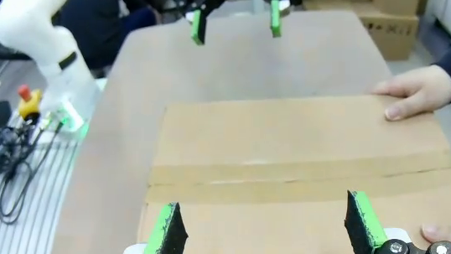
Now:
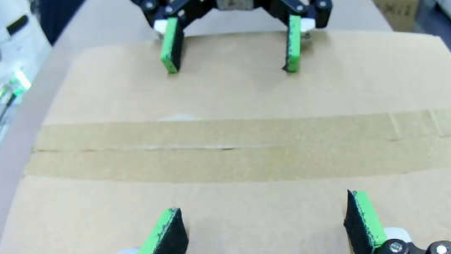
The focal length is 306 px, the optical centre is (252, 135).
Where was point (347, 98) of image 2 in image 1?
[360, 146]
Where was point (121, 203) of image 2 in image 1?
[230, 217]
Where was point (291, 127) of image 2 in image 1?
[327, 167]
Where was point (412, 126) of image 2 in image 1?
[400, 163]
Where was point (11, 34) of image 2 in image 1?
[62, 69]
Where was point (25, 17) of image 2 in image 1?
[74, 53]
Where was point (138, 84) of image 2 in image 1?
[222, 136]
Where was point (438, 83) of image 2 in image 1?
[421, 131]
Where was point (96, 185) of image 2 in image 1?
[210, 207]
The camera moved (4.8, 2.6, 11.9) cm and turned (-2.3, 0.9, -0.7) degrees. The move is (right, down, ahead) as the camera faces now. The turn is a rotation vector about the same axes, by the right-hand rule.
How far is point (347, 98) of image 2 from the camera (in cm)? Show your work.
Match in image 1: (360, 146)
Lens distortion: too large to triangulate
Estimated depth ≈ 19.9 cm
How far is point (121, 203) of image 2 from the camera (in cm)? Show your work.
Match in image 1: (230, 217)
Lens distortion: too large to triangulate
Estimated depth ≈ 15.7 cm
